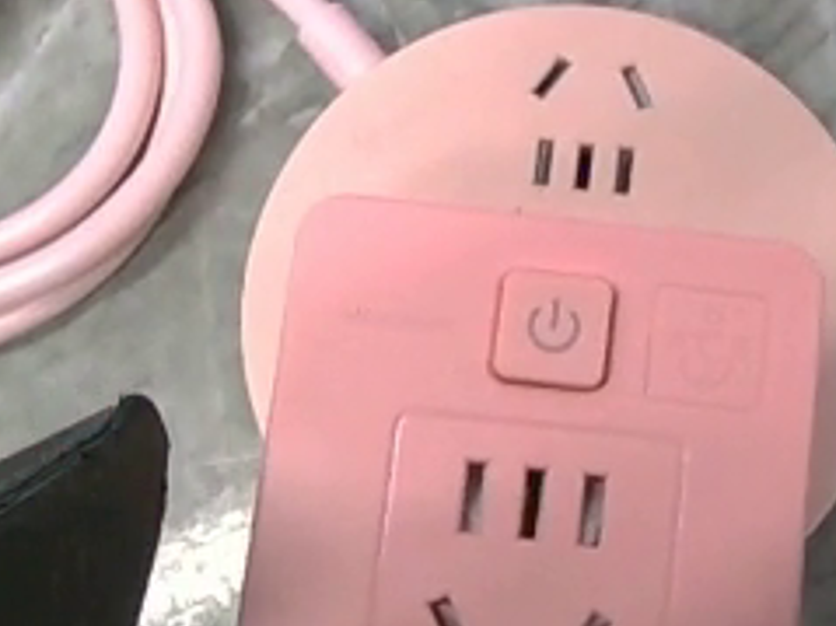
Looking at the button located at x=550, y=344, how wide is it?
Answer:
0.5 inches.
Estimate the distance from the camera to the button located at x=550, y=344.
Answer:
5.8 inches.
